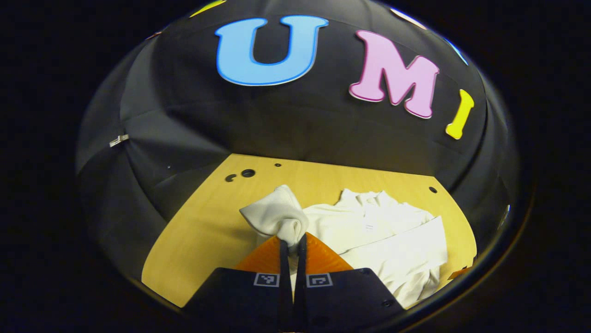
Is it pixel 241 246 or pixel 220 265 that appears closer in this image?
pixel 220 265

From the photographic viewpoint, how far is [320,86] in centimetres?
36.1

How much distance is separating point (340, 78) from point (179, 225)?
0.654 m

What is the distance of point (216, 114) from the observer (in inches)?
17.18

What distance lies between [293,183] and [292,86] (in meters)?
0.357

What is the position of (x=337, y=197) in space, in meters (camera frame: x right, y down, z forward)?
(0.139, 0.102, 0.455)

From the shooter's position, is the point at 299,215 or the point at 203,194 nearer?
the point at 299,215

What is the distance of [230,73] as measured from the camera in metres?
0.319

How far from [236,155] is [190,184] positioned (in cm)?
28.4

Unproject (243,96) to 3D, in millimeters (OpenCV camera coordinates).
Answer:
(-160, -262, 393)

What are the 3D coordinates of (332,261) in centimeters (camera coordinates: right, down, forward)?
(2.7, 7.4, 8.4)

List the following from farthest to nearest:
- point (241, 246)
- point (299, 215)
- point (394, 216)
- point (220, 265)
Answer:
point (394, 216), point (241, 246), point (220, 265), point (299, 215)

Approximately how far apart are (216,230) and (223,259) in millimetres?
93

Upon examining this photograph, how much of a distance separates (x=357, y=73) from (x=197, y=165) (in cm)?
73.2

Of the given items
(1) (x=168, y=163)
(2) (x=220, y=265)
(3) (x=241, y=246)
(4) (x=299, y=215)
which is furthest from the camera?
(1) (x=168, y=163)

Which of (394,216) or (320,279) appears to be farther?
(394,216)

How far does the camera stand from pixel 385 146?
1.609 ft

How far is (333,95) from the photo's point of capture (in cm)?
37.9

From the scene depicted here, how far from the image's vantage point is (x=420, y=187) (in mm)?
514

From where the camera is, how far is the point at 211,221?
328mm

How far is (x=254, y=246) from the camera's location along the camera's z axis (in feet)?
0.931

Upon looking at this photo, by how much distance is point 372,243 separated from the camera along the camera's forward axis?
28.0 cm

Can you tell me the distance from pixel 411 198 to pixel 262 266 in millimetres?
625
